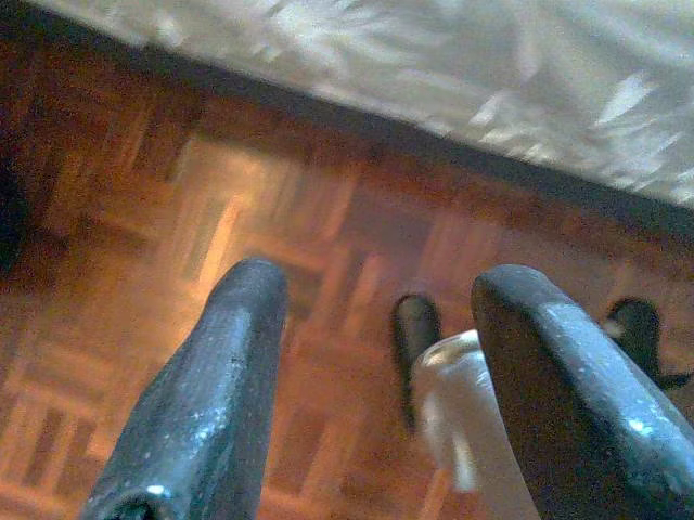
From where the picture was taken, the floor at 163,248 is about 66.5 centimetres away.
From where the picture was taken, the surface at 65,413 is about 68.4 centimetres away.
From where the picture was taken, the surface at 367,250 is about 64.9 centimetres away.
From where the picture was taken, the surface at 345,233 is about 65.0 centimetres away.
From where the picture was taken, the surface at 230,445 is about 5.6 centimetres away.
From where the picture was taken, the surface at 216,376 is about 5.9 centimetres away.
